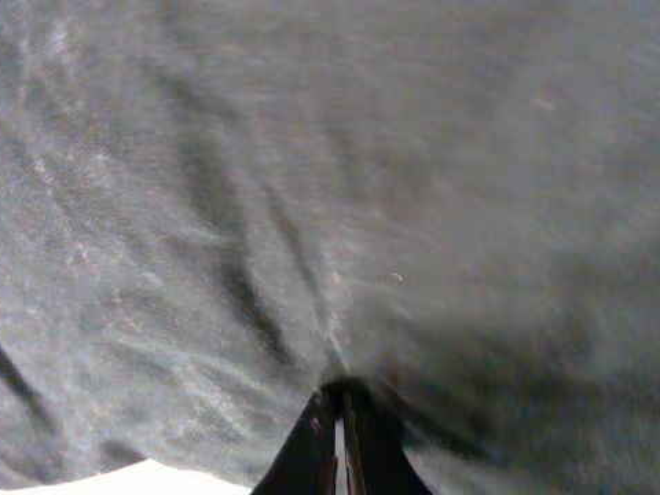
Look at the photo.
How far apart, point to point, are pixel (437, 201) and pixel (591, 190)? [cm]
2 cm
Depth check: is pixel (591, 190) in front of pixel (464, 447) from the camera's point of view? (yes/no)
yes
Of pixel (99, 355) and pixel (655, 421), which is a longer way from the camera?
pixel (99, 355)
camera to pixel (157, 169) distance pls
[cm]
7 cm
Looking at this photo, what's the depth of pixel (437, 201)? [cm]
6 cm
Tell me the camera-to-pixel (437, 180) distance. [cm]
6 cm
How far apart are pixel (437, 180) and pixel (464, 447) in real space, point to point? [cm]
5 cm
